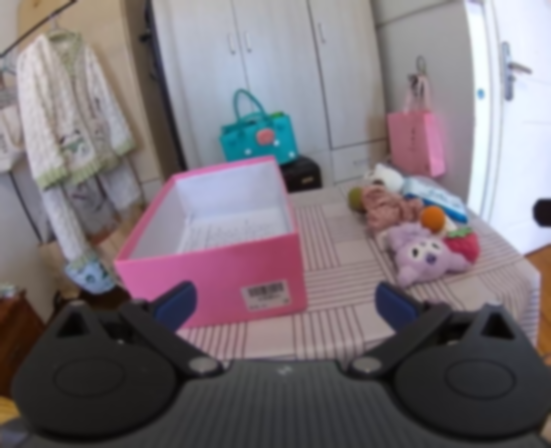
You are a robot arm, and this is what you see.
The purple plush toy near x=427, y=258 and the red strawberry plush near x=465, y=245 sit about 6.6 cm from each other.
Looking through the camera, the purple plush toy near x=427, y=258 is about 30.7 cm away.
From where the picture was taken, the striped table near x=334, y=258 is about 39.5 cm away.
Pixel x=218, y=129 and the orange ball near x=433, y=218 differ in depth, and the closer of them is the orange ball near x=433, y=218.
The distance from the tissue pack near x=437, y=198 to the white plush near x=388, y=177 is 9.6 cm.
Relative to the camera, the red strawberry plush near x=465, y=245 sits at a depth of 31.0 cm.
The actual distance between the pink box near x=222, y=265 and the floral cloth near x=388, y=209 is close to 26.2 cm.
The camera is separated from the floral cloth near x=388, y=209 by 39.5 cm.
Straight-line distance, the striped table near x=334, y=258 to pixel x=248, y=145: 79.4 cm.
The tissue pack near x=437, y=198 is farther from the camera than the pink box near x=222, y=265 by 15.5 cm.
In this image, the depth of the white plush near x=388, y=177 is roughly 46.0 cm.
